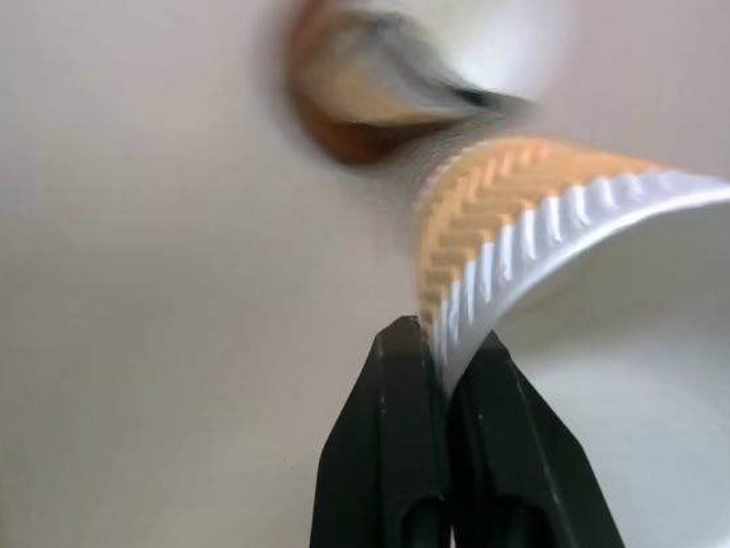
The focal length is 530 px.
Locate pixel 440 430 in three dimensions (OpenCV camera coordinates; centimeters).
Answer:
(0.9, 1.9, 6.4)

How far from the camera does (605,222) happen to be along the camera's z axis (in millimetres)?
66

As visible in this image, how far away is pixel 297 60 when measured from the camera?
0.929 feet

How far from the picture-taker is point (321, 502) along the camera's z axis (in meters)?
0.061

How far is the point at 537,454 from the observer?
0.062m

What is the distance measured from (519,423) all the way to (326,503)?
0.025 m

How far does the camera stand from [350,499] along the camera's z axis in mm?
60

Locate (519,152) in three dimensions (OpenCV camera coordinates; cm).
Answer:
(3.0, -2.4, 10.2)

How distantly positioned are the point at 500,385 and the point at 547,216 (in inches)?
0.92

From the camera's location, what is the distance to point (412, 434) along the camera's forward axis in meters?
0.062

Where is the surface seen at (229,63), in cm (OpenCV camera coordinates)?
(-7.1, -11.0, 27.5)

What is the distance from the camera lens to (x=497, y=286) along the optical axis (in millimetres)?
70

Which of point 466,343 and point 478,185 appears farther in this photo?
point 478,185

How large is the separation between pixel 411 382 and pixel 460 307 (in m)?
0.013

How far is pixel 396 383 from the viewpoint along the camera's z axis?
68mm

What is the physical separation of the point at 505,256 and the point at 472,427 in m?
0.023

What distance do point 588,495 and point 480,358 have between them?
0.068ft

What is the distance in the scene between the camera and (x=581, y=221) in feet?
0.221

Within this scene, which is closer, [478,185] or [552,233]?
[552,233]

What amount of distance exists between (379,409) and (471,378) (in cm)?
1.3
